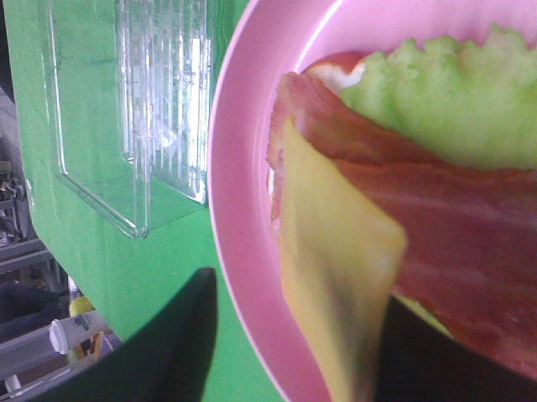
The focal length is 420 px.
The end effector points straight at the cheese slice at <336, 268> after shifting 15 millimeters to the right and 19 millimeters up.
